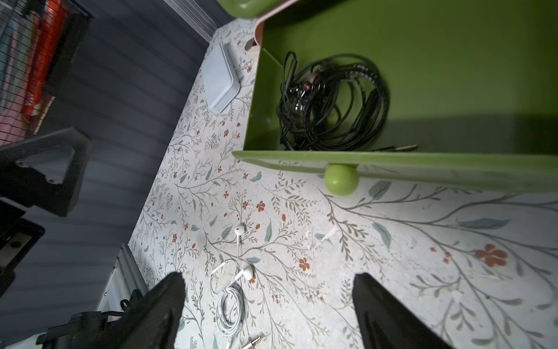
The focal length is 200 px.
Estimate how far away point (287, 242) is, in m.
0.264
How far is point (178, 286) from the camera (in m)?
0.086
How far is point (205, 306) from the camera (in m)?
0.324
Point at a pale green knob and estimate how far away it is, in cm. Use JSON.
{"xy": [341, 175], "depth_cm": 13.2}
